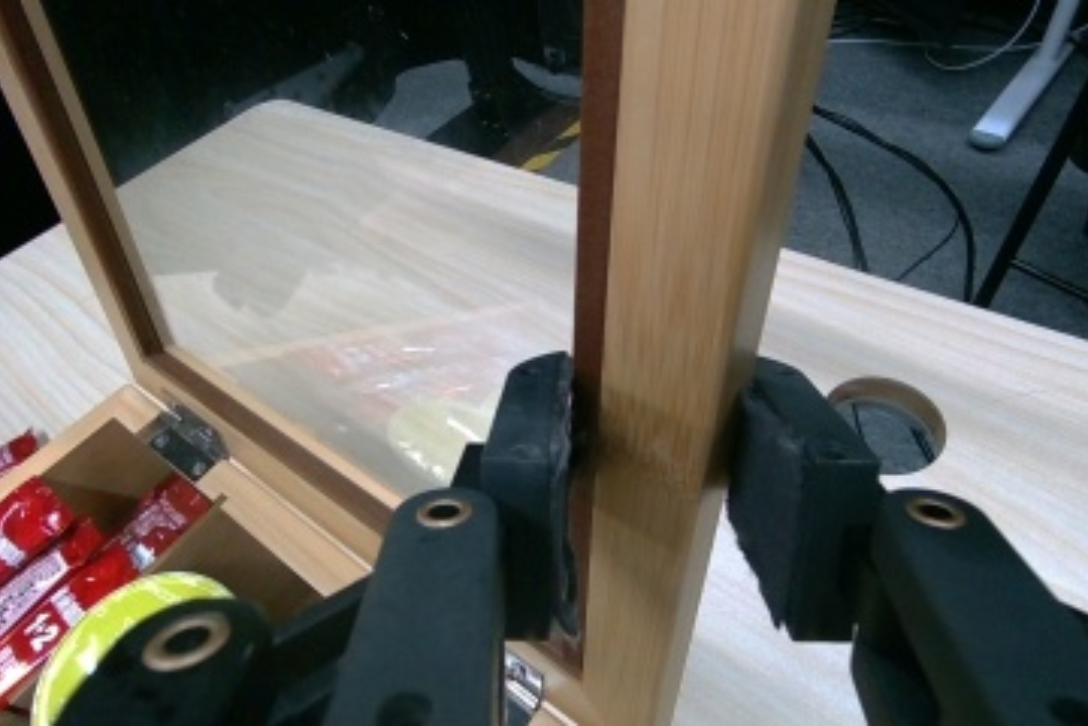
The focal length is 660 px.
Teleop here, how wide is the hinge near (185,440) so I can set the jaws? Reply in plain English.
Maybe 18 mm.
What depth would a depth sensor at the camera report for the hinge near (185,440)? Reply in plain English.
It's 227 mm away.
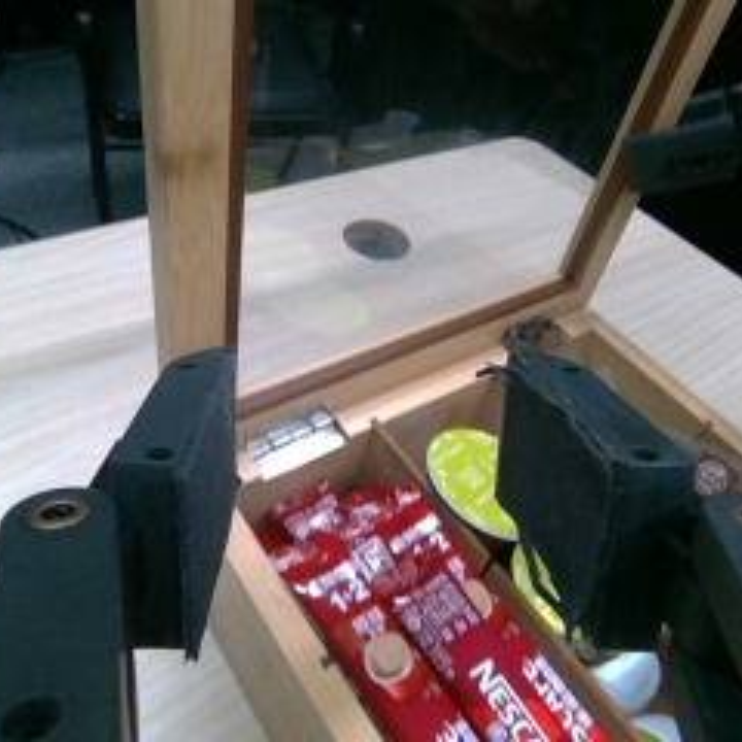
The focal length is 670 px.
What depth would a depth sensor at the camera report for the hinge near (304,437)? Reply in plain English.
It's 263 mm away.
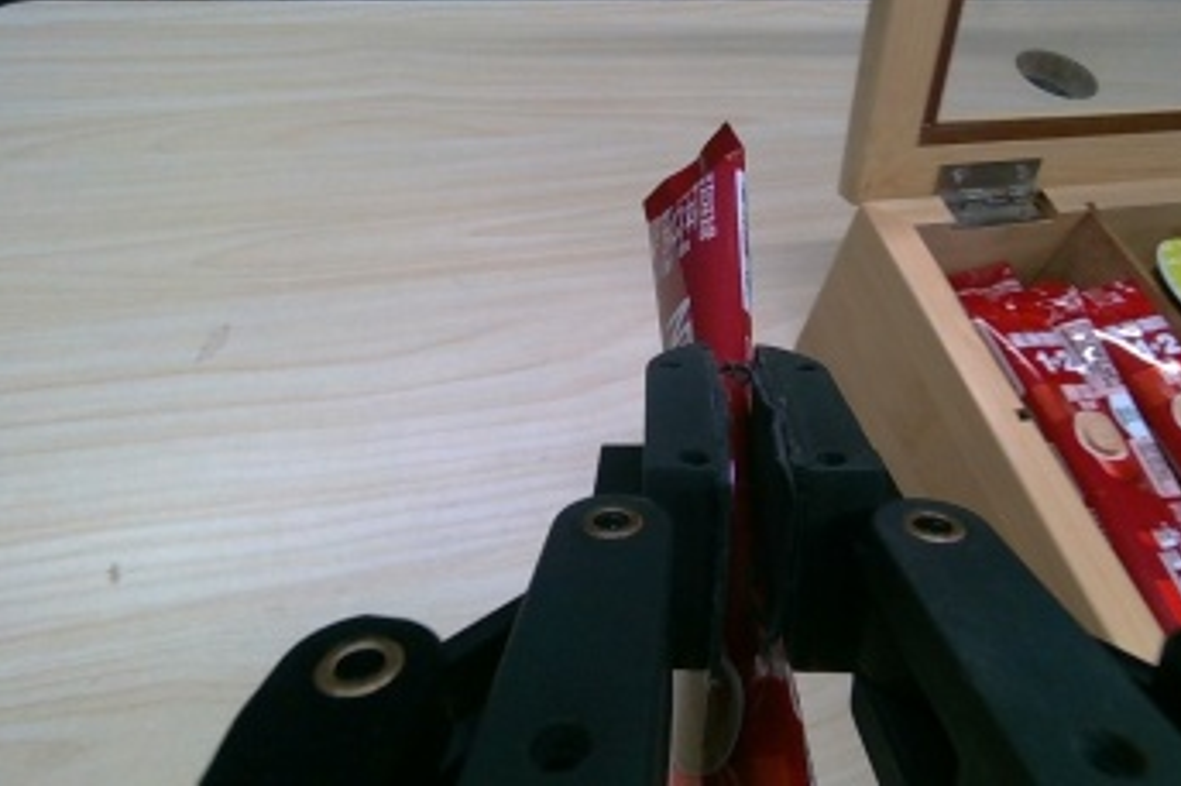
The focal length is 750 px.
What depth would a depth sensor at the camera report for the hinge near (990,193)? Reply in plain English.
It's 239 mm away.
